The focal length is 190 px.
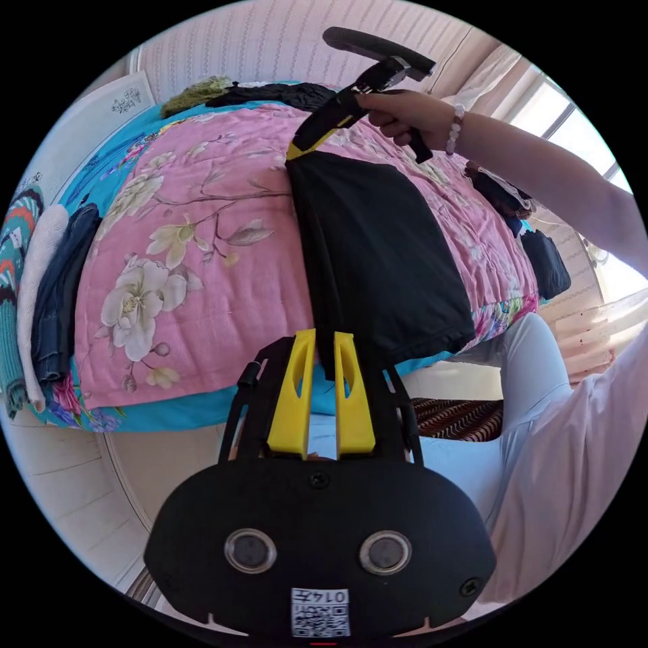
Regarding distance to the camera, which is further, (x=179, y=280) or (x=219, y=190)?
(x=219, y=190)

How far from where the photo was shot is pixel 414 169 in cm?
36.4

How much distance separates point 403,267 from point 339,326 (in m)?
0.125

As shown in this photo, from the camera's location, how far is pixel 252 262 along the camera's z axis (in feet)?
0.633

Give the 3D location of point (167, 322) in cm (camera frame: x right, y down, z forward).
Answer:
(-16.3, -0.8, 15.6)

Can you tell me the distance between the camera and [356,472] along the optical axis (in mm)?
47

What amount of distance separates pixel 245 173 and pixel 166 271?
0.190 metres

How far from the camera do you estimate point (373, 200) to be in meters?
0.242

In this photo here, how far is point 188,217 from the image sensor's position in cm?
17.9

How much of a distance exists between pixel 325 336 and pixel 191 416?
20.1 centimetres

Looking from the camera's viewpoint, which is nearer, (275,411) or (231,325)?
(275,411)

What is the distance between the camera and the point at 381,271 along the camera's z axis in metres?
0.220

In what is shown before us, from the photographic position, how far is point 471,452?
197mm

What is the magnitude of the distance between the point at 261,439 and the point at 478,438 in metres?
0.443

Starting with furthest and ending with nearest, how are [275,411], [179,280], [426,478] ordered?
[179,280], [275,411], [426,478]

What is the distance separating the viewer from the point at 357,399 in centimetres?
7.7

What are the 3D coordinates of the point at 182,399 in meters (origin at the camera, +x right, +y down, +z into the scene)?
(-0.168, 0.081, 0.176)

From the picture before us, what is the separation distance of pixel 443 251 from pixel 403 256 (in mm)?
95

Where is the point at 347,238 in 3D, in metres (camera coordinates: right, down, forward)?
(0.027, -0.113, 0.217)

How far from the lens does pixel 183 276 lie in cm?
16.7

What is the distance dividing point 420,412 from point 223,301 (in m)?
0.628

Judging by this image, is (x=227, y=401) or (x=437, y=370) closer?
(x=227, y=401)

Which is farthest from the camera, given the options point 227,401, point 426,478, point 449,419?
point 449,419
